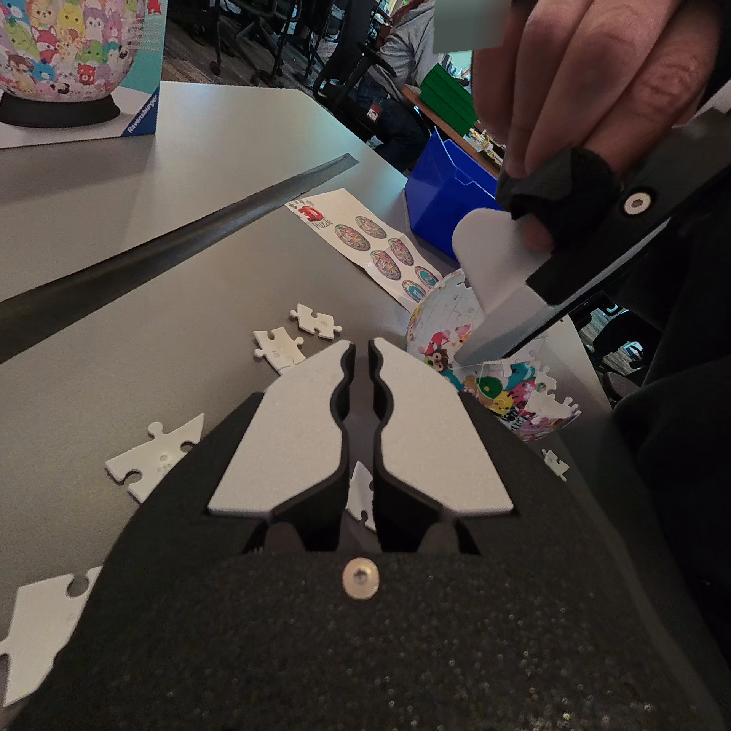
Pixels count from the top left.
how far away is the box at (79, 67) from the camera in this shot
(Unit: millimeters)
=> 189 millimetres
Let me know how far beyond the surface at (490, 602) the leaflet at (364, 245) sits along the viewing direction. (Unit: millimeters)
=> 316 millimetres
distance from camera to the surface at (411, 7) in millimeters?
=> 1527 millimetres
Does the surface at (299, 160) appear deeper in the image than the surface at (291, 45)?
=> no
What is the distance between the surface at (27, 349) and the leaflet at (364, 245), measured point to point in millimeters?
=> 303 millimetres
How far away from the viewer does the surface at (615, 169) sit in millimeters?
=> 105 millimetres
Depth of the surface at (544, 249) from the viewer in millimeters?
=> 120 millimetres
Work out how far the surface at (27, 349) is from the camera's viewpoint. (Unit: millimeters)
=> 133 millimetres
